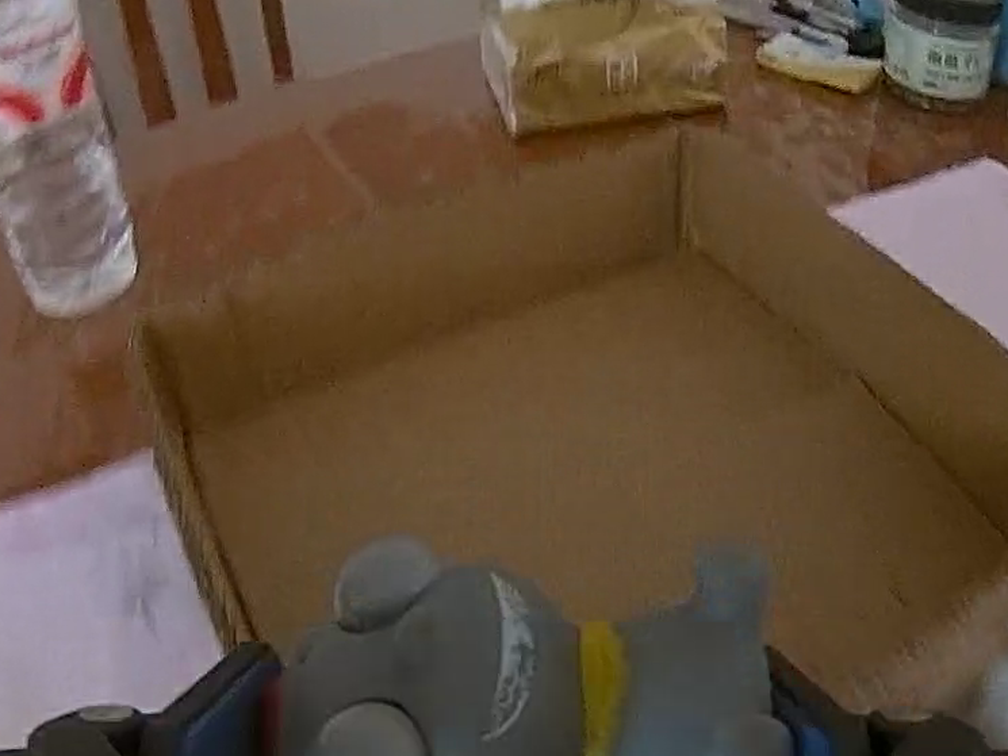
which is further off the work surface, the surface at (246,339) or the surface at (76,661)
surface at (246,339)
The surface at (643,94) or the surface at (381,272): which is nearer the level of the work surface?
surface at (643,94)
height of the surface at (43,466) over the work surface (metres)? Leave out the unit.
0.000
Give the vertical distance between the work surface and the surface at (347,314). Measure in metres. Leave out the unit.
0.039
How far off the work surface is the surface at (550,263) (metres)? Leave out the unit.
0.026
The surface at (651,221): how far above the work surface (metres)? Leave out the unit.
0.030
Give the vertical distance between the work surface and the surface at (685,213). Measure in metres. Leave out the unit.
0.029
